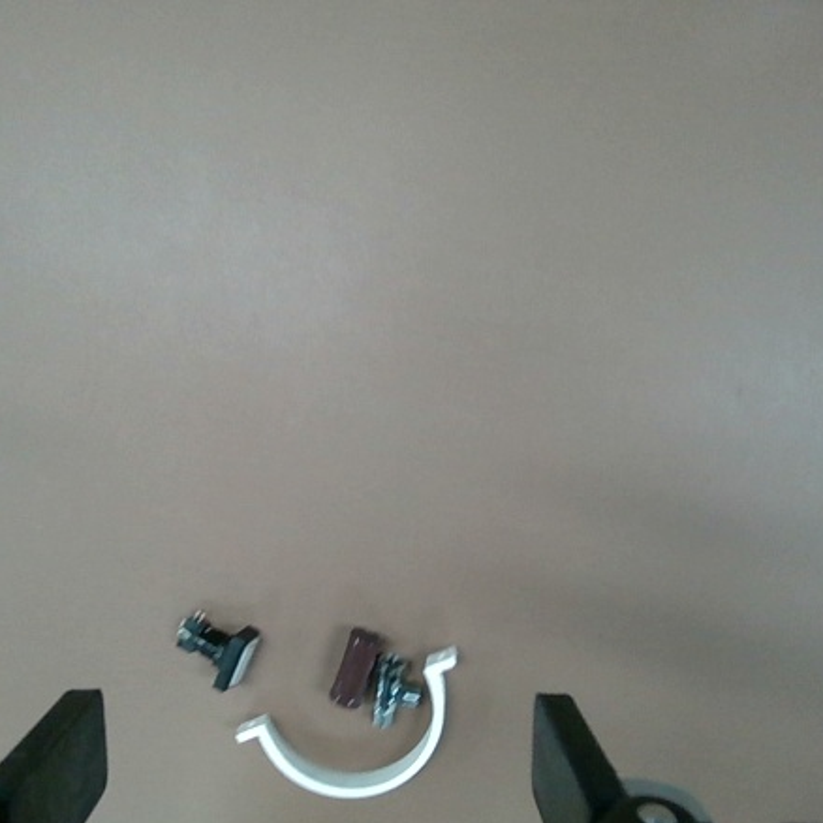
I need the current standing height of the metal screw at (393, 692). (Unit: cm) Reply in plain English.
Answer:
In this pose, the height of the metal screw at (393, 692) is 1.9cm.
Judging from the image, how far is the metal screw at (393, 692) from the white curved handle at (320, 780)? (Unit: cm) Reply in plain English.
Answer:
Between the metal screw at (393, 692) and the white curved handle at (320, 780), the distance is 10.7cm.
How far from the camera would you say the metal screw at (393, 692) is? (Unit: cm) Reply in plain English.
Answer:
From the look of it, the metal screw at (393, 692) is 59.9cm from the camera.
